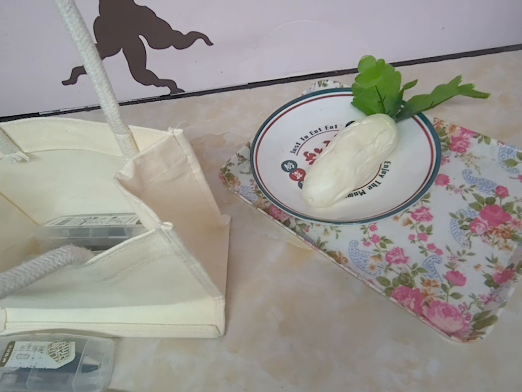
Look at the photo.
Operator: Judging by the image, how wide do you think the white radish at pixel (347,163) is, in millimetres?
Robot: Approximately 53 millimetres.
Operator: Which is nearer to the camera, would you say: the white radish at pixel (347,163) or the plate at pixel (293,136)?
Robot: That would be the white radish.
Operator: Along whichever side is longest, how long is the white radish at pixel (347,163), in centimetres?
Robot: Best guess, 12.3 centimetres.
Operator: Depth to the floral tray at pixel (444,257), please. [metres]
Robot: The camera is 0.310 metres from the floral tray at pixel (444,257).
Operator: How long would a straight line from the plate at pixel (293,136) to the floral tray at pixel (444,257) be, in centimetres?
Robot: Approximately 21.1 centimetres.
